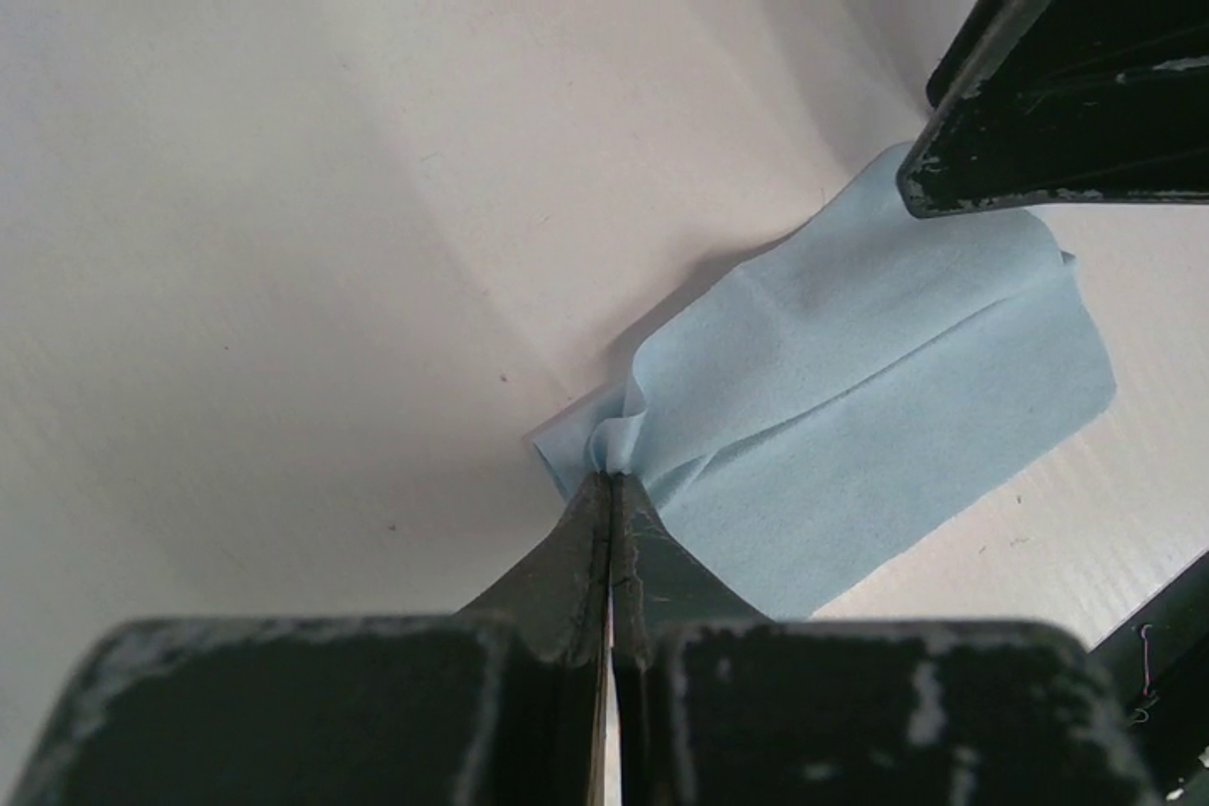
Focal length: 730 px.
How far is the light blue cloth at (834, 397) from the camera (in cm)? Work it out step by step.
Real size: about 7.7 cm
Edge pixels: (735, 270), (934, 526)
Size in pixels = sqrt((934 - 735)^2 + (526 - 270)^2) = 324 px
Distance from the camera = focal length * real size / size in pixels = 730 * 7.7 / 324 = 17.3 cm
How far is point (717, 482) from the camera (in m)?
0.160
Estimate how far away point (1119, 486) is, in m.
0.182
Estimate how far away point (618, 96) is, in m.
0.157
